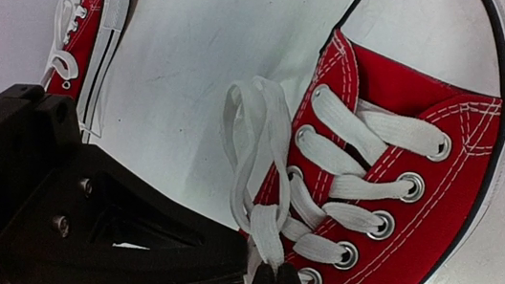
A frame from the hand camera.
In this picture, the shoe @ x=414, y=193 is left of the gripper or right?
Right
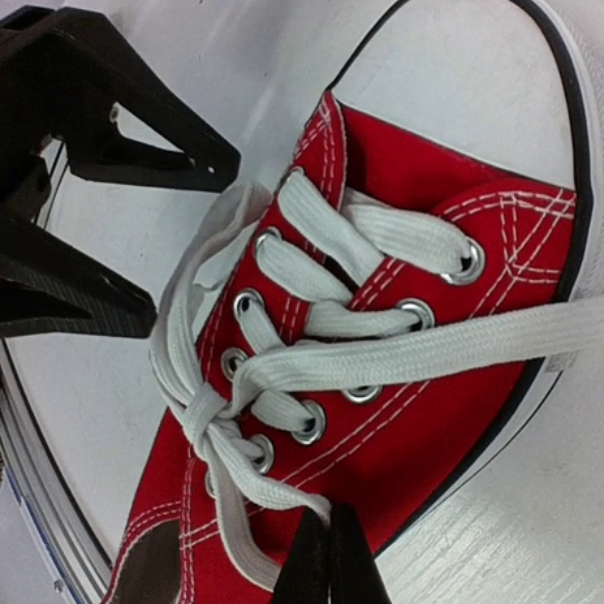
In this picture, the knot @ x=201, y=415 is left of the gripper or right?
Left
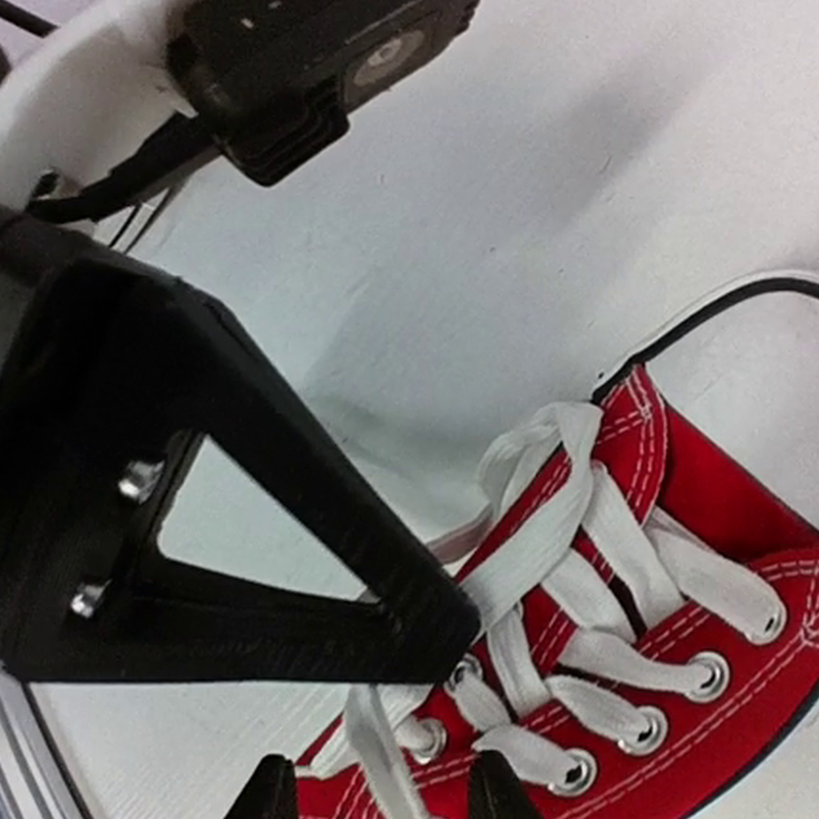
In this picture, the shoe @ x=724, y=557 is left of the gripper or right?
Right
